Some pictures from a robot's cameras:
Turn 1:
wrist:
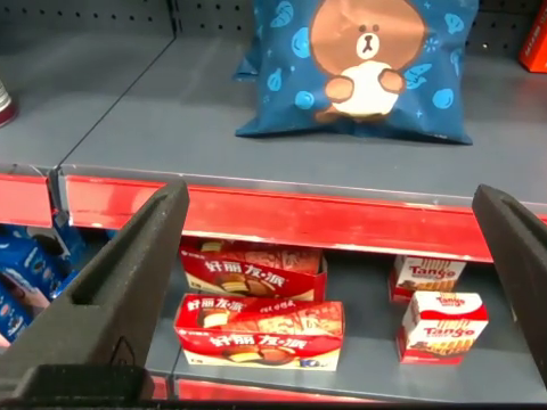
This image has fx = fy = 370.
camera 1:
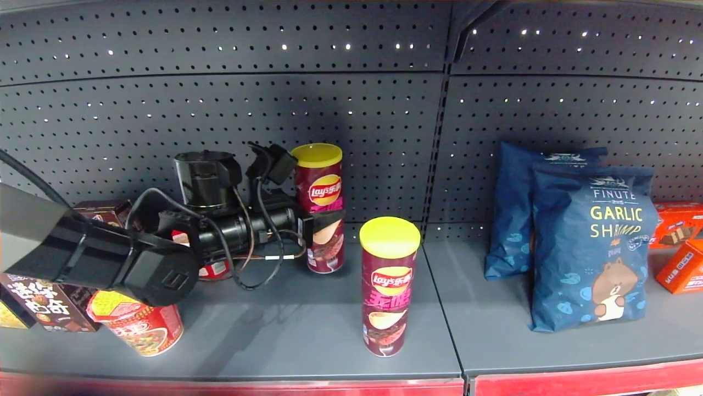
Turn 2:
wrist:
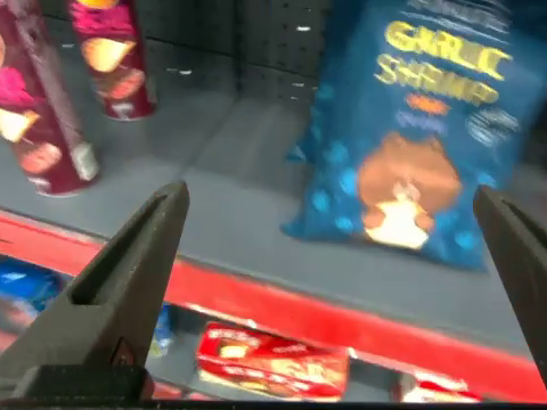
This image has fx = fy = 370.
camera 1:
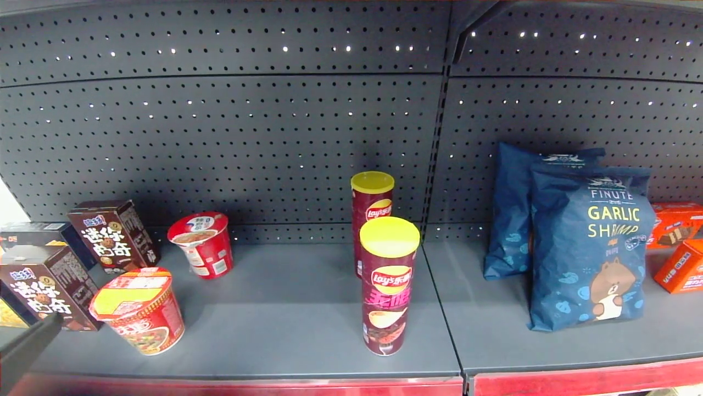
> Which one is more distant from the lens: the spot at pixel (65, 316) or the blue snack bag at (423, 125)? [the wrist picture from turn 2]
The blue snack bag at (423, 125).
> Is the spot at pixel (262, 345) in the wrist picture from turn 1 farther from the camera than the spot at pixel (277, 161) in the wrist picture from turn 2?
Yes.
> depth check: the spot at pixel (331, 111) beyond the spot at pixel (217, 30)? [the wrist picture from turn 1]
No.
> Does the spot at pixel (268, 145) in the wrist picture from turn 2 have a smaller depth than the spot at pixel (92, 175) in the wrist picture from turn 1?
No.
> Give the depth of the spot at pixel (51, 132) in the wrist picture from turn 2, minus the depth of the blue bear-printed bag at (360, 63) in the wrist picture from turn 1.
9.3 cm.
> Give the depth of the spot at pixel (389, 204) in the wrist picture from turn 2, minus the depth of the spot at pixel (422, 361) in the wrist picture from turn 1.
-25.8 cm.
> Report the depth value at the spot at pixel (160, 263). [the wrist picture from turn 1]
~10.0 cm.
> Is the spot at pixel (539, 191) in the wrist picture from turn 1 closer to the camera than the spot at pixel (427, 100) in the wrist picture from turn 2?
Yes.
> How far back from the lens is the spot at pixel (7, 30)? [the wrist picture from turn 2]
~30.3 cm.
